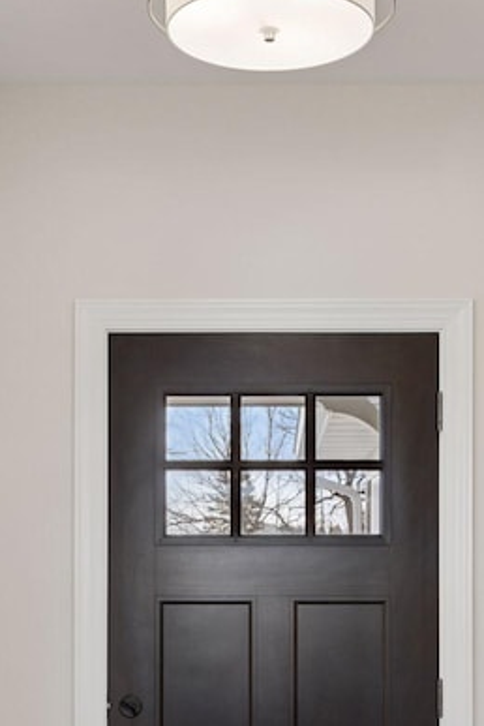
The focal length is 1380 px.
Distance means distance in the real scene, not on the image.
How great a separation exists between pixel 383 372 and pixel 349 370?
0.30 ft

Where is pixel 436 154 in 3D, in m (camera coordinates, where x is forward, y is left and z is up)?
(3.77, -0.52, 0.55)

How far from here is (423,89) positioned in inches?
149

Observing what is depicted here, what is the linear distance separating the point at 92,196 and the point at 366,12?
137cm

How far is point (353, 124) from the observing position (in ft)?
12.4

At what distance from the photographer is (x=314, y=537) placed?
370 centimetres

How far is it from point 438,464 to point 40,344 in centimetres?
112

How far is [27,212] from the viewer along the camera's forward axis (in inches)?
149

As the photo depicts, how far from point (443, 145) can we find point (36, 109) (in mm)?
1090

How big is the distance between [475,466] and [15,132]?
4.98ft

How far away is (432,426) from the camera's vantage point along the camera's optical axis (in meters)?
3.73

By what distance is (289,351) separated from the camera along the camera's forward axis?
12.3ft

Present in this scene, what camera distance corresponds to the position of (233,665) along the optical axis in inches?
144

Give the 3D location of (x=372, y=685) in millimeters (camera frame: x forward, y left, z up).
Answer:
(3640, -352, -869)

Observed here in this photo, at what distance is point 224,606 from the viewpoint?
367cm

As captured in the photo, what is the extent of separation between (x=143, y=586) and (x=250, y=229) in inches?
39.2

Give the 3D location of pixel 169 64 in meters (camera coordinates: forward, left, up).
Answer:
(3.63, 0.18, 0.75)

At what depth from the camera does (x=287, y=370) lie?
3759mm
